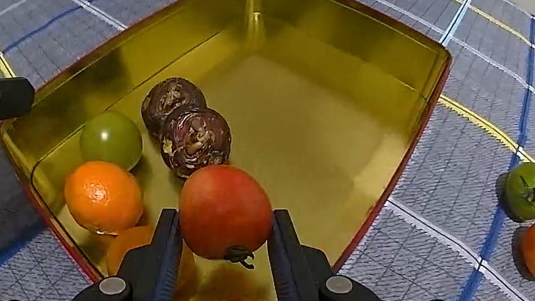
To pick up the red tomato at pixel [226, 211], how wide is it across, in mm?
30 mm.
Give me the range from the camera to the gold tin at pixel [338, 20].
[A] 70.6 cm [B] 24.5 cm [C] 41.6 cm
[B] 24.5 cm
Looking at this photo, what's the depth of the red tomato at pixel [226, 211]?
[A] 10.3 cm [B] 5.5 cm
[A] 10.3 cm
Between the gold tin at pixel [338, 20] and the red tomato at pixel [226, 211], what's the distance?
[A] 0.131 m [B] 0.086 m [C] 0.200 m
[C] 0.200 m
